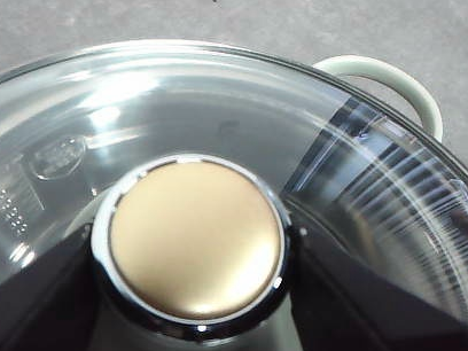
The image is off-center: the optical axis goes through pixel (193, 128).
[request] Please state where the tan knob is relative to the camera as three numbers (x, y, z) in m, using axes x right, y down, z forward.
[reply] 0.001, 0.023, 0.105
